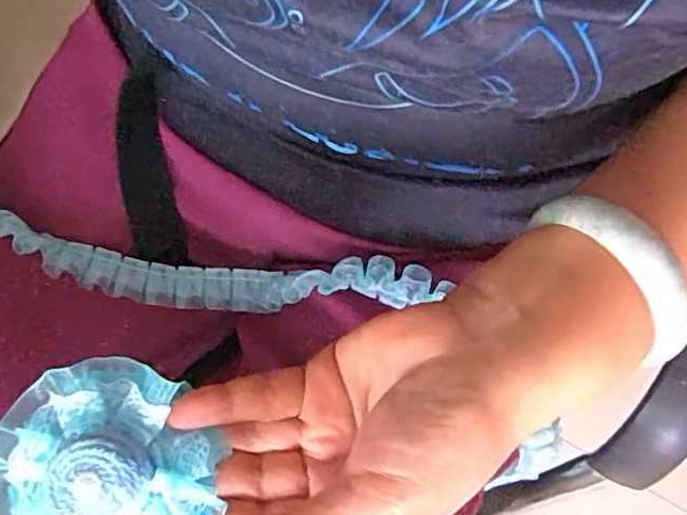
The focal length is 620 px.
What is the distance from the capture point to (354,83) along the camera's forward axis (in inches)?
9.93

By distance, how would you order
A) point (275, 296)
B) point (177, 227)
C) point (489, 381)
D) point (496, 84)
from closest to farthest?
point (489, 381), point (496, 84), point (275, 296), point (177, 227)

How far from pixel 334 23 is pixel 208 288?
0.695 feet

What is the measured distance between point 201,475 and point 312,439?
4.2cm

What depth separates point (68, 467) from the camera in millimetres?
195

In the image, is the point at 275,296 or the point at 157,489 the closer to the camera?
the point at 157,489

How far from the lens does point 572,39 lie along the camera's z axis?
197 mm

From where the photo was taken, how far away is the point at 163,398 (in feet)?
0.683

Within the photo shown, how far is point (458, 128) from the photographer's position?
264mm

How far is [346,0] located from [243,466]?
0.539 feet

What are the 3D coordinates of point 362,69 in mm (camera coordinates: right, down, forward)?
(7, -70, 240)

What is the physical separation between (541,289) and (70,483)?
6.66 inches

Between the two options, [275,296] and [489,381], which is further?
[275,296]

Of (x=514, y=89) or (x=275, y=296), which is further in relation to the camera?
(x=275, y=296)

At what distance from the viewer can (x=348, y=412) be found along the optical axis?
0.228 m

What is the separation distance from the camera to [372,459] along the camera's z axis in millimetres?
189

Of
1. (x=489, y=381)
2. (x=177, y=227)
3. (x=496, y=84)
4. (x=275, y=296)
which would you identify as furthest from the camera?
(x=177, y=227)

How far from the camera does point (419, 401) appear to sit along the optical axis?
195mm

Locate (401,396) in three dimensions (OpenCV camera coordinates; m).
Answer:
(0.019, 0.045, 0.200)

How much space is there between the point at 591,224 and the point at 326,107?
0.120 m

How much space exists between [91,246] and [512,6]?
295 mm

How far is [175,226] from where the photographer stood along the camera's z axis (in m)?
0.388

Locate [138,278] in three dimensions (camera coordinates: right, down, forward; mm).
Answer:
(-128, 14, 382)
